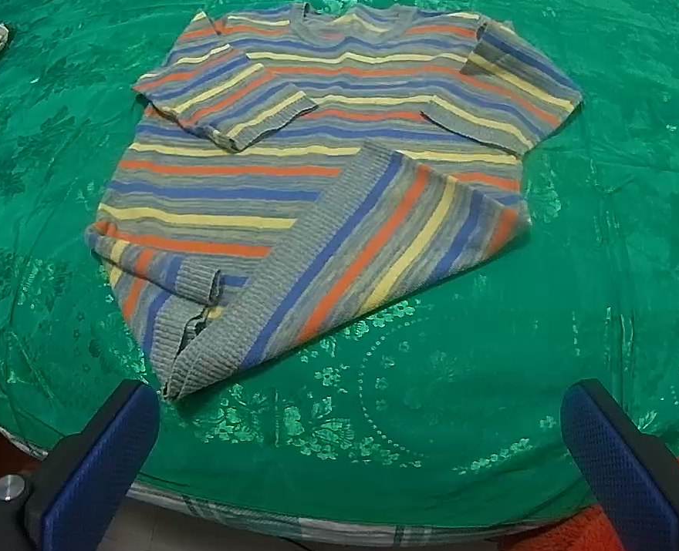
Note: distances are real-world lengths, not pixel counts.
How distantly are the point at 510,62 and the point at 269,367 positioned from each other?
1.214 feet

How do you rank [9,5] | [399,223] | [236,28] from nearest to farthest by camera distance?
[399,223] → [236,28] → [9,5]

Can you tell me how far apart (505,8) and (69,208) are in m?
0.583

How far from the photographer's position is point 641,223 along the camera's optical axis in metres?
0.341

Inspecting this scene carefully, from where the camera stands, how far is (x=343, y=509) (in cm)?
32.0

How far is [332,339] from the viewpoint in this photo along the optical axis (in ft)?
1.028

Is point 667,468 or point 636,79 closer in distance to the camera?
point 667,468

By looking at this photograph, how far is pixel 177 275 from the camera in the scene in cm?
32.6

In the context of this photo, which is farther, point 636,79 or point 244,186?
point 636,79

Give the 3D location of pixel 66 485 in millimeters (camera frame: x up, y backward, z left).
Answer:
(-41, -74, 53)

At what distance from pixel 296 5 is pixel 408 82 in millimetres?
230

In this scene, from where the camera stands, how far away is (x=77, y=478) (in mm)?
77

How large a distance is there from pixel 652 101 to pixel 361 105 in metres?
0.335

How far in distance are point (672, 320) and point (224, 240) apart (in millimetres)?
352

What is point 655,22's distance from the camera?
0.526 m

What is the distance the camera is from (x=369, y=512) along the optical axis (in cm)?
31.9

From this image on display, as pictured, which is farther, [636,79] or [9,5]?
[9,5]

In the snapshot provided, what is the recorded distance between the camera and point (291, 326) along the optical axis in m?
0.309

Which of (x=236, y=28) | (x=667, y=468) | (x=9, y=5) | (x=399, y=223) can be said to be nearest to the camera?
(x=667, y=468)

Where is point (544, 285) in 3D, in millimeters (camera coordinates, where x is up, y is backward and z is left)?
(-9, -320, -147)

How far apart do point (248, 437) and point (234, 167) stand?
22.6 cm

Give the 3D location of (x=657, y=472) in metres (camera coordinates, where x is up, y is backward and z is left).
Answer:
(-0.040, -0.072, -0.062)

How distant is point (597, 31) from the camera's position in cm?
50.9
